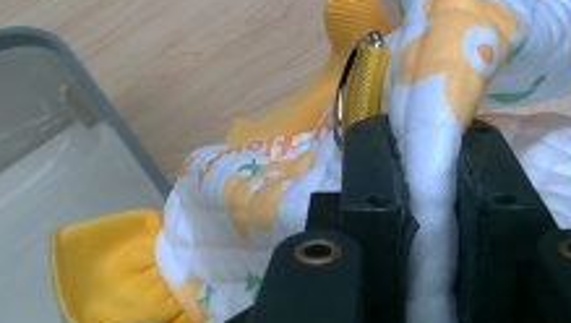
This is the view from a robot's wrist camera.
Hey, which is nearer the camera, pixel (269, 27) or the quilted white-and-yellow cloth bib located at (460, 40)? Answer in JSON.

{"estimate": "quilted white-and-yellow cloth bib located at (460, 40)"}

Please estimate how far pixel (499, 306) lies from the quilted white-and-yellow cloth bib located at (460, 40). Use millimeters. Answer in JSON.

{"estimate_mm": 50}

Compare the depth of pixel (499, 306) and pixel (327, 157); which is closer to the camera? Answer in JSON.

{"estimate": "pixel (499, 306)"}

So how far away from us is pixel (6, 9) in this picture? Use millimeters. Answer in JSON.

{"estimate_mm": 432}

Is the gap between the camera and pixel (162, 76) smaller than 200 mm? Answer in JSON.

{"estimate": false}

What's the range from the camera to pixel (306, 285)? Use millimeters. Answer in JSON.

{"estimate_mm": 68}

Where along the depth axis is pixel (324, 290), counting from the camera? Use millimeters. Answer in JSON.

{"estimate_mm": 66}

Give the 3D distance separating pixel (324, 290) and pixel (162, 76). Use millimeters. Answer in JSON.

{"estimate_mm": 343}

